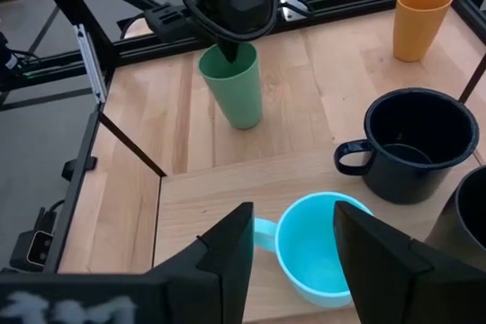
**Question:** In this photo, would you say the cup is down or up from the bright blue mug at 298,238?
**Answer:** Up

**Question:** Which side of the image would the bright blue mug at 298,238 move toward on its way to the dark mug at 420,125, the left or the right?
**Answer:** Right

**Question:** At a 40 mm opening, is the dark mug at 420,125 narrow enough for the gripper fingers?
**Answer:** No

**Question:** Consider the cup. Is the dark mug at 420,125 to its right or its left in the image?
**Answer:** Right

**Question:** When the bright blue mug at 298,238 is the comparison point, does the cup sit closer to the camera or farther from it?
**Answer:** Farther

